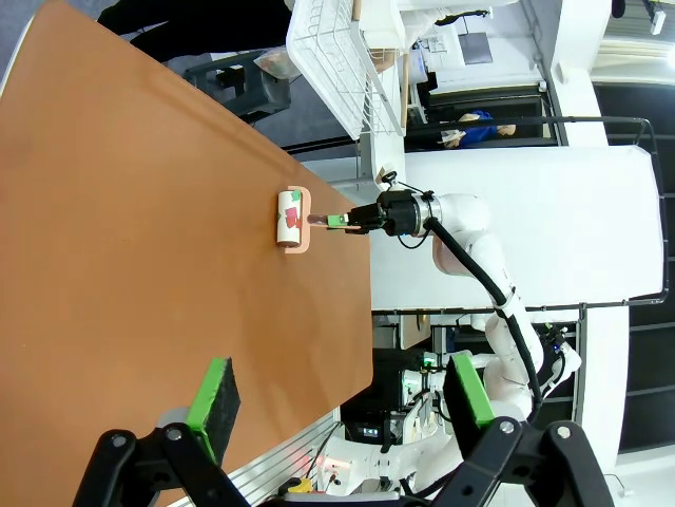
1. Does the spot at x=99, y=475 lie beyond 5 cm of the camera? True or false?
true
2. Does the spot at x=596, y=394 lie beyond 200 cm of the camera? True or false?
true
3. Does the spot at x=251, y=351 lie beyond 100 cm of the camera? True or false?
false
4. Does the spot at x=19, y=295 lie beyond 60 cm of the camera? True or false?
false
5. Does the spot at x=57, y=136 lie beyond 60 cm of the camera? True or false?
false
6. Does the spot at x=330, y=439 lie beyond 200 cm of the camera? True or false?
false
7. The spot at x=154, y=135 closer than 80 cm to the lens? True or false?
true
